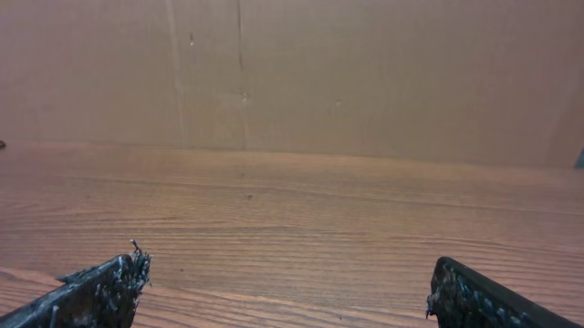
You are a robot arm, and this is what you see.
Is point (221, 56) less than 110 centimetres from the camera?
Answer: yes
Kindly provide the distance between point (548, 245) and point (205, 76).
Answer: 62 centimetres
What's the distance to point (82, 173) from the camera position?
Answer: 55 centimetres
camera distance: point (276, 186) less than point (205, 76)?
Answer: yes
